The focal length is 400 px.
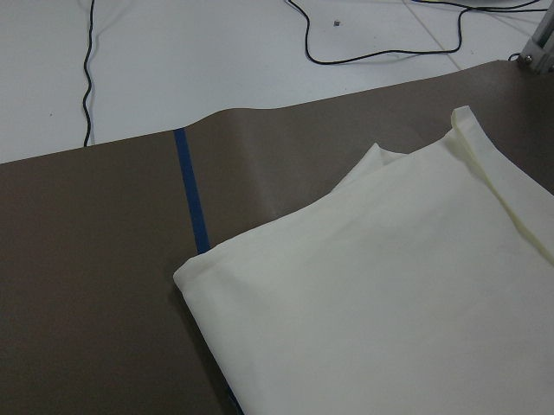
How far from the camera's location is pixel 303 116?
15.28 inches

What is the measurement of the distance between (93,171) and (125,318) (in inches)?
5.57

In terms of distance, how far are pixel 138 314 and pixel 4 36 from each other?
0.595 meters

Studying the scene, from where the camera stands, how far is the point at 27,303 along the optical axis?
28.7 cm

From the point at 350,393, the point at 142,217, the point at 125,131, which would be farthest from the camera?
the point at 125,131

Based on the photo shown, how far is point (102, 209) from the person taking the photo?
331 millimetres

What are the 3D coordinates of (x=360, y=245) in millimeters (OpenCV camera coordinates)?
(64, 27, 312)

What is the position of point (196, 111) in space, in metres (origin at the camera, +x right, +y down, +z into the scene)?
(-0.109, -0.133, 0.541)

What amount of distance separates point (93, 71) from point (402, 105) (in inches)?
17.45

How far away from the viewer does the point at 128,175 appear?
349 mm

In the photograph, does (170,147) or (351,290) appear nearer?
(351,290)

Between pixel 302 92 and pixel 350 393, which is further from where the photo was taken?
pixel 302 92

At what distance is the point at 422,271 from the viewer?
0.299 metres

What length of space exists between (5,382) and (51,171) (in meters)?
0.174

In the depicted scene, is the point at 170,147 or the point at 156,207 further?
the point at 170,147

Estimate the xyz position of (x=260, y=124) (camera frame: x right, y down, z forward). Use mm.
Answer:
(-16, -81, 380)

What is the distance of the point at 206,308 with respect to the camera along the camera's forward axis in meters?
0.279

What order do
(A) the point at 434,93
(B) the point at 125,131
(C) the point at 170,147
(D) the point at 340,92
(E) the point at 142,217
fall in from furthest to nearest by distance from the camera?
1. (D) the point at 340,92
2. (B) the point at 125,131
3. (A) the point at 434,93
4. (C) the point at 170,147
5. (E) the point at 142,217

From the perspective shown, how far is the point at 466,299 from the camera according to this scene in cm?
28.4

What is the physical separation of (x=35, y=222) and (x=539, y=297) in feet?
1.268

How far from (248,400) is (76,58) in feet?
1.863

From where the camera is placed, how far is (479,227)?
318 millimetres

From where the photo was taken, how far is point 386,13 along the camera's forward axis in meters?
0.668
